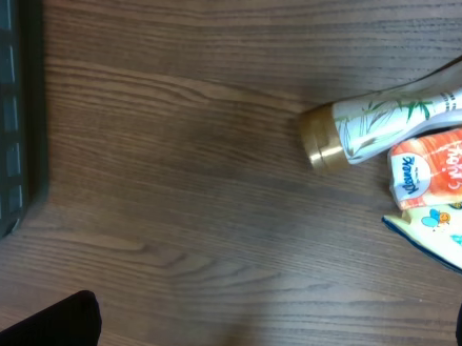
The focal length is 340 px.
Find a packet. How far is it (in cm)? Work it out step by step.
Pixel: (453, 166)
Edge pixels: (445, 133), (456, 201)
Apparent span = sqrt((456 - 445)^2 + (201 - 133)^2) = 69 px
Real span: about 4.8 cm
Depth = focal length * real span / apparent span = 340 * 4.8 / 69 = 23.7 cm
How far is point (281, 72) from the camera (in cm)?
27.0
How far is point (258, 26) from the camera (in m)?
0.263
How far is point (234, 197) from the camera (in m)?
0.308
